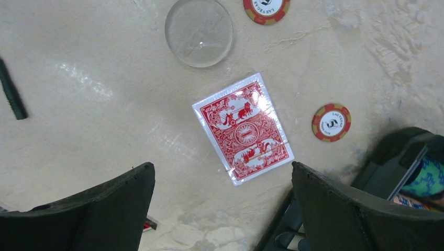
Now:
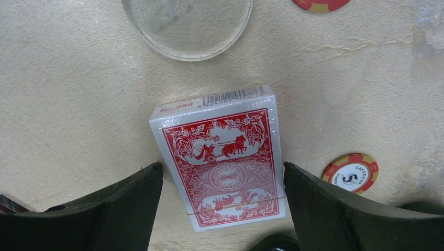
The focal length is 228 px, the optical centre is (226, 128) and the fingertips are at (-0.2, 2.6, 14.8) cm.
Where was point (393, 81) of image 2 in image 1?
[331, 50]
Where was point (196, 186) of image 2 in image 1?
[227, 146]
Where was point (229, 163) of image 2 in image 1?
[244, 123]
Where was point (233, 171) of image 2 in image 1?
[248, 128]
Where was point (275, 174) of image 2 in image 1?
[276, 125]
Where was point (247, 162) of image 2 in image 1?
[256, 120]
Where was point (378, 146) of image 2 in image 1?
[341, 95]
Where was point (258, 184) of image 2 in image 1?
[267, 135]
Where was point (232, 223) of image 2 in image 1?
[259, 172]
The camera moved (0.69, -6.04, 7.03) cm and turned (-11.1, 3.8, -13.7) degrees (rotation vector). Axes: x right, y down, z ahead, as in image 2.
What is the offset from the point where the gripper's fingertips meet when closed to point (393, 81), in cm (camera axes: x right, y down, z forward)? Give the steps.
Match in image 1: (331, 50)
Lens distortion: small
With the camera's turn undone = (331, 50) rotated by (11.1, -3.8, 13.7) degrees = (342, 28)
Shift in y = 28 - 81 = -53 px
Pixels from centre = 28 - 128 = -100 px
Depth = (focal length * move down - pixels from centre * move ahead) / shift = (228 * (-6.04) - (-100) * 7.03) / (-53) = (-1377.12 - (-703)) / (-53) = -674.12 / (-53) = 12.7 cm
Right of the camera ~ 9.5 cm
Down from the camera ~ -2.7 cm
Offset = (right, down, depth) - fingertips = (9.5, -2.7, 12.7) - (-0.2, 2.6, 14.8) = (9.7, -5.3, -2.1) cm
Between the fingers? no
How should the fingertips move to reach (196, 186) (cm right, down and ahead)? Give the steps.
Match in image 1: (227, 146)
Lens distortion: small
With the camera's turn undone = (227, 146) rotated by (11.1, -3.8, 13.7) degrees = (213, 100)
Shift in y = 100 - 186 = -86 px
Pixels from centre = 100 - 128 = -28 px
Depth = (focal length * move down - pixels from centre * move ahead) / shift = (228 * (-6.04) - (-28) * 7.03) / (-86) = (-1377.12 - (-196.84)) / (-86) = -1180.28 / (-86) = 13.7 cm
Right of the camera = (x - centre x) * depth / focal length = (196 - 226) * 13.7 / 228 = -1.8 cm
Down from the camera = (y - centre y) * depth / focal length = (186 - 128) * 13.7 / 228 = 3.5 cm
Offset = (right, down, depth) - fingertips = (-1.8, 3.5, 13.7) - (-0.2, 2.6, 14.8) = (-1.6, 0.9, -1.1) cm
Between the fingers? yes
